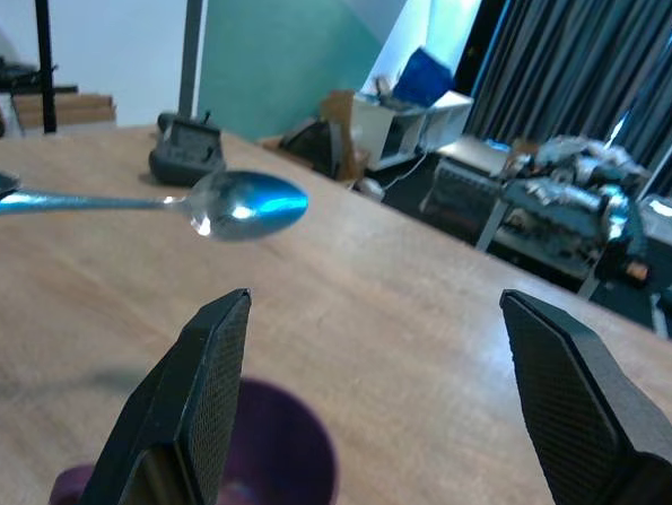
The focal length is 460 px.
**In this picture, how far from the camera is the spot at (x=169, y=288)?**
Approx. 38 cm

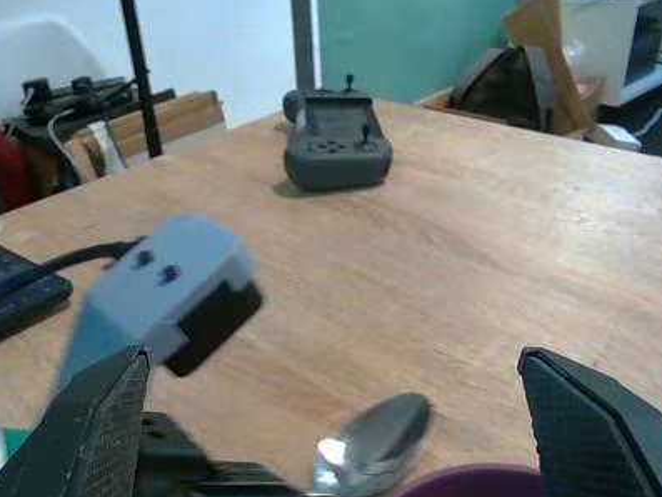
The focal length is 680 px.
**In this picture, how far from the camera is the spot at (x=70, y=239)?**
Approx. 53 cm

